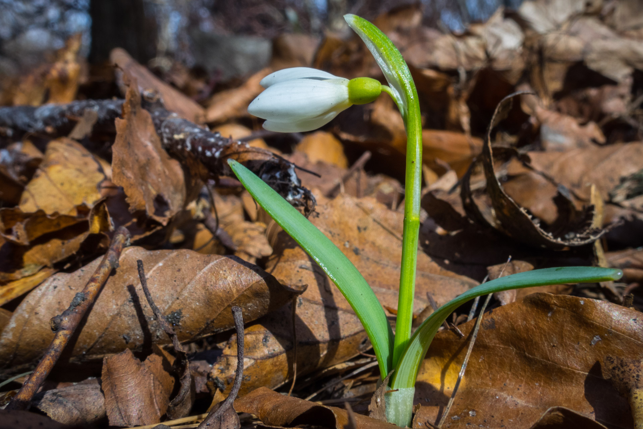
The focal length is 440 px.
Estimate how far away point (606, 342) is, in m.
0.092
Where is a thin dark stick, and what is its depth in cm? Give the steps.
Position in the image: (70, 321)
Edge pixels: (15, 409), (127, 230)
Apparent size = √((127 - 15)² + (409 - 230)²) = 211 px
Real size ≈ 4.5 cm
Depth = focal length · real size / apparent size = 440 · 4.5 / 211 = 9.4 cm
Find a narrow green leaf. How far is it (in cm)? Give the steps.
Position in the image: (485, 288)
Edge pixels: (394, 373), (620, 270)
Apparent size = √((620 - 394)² + (373 - 270)²) = 248 px
Real size ≈ 4.9 cm
Depth = focal length · real size / apparent size = 440 · 4.9 / 248 = 8.7 cm
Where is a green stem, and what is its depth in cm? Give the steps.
Position in the image: (413, 165)
Edge pixels: (375, 26), (395, 363)
Apparent size = √((395 - 375)² + (363 - 26)²) = 338 px
Real size ≈ 7.4 cm
Depth = focal length · real size / apparent size = 440 · 7.4 / 338 = 9.6 cm
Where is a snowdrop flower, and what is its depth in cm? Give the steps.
Position in the image: (308, 98)
Edge pixels: (247, 108), (386, 87)
Apparent size = √((386 - 247)² + (108 - 87)²) = 141 px
Real size ≈ 3.1 cm
Depth = focal length · real size / apparent size = 440 · 3.1 / 141 = 9.7 cm
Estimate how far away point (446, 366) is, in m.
0.105
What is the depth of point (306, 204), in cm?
12.3
